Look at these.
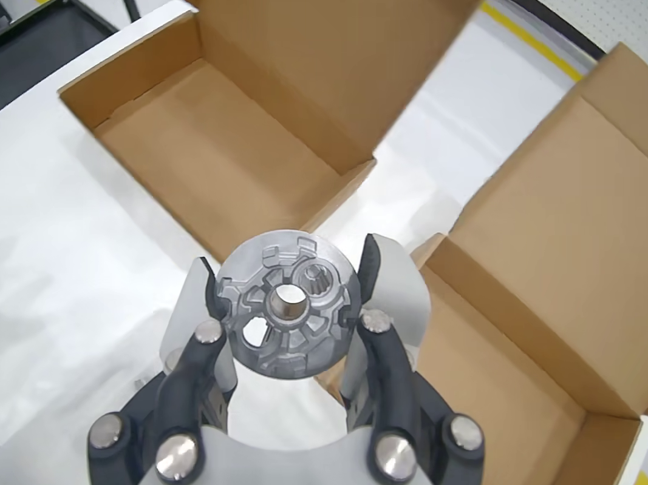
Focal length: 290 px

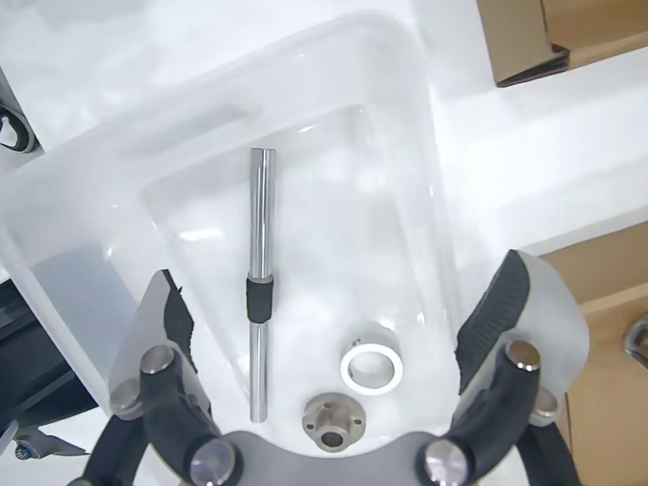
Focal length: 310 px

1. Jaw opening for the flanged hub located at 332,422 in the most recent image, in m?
~0.047 metres
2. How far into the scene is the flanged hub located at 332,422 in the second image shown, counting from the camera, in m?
~0.255 metres
